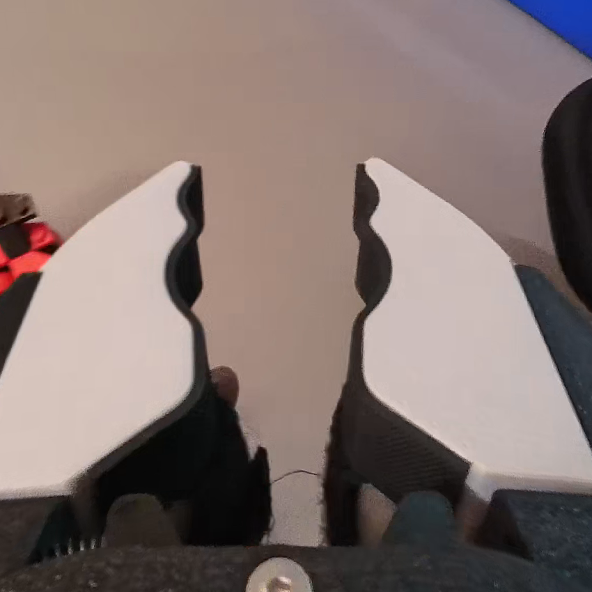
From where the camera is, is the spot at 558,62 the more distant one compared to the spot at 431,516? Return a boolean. True
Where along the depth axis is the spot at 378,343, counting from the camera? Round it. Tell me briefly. The camera is 0.08 m from the spot at 378,343.
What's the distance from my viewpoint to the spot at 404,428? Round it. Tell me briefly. The spot at 404,428 sits about 0.07 m away.
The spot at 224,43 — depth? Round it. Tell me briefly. The camera is 0.26 m from the spot at 224,43.
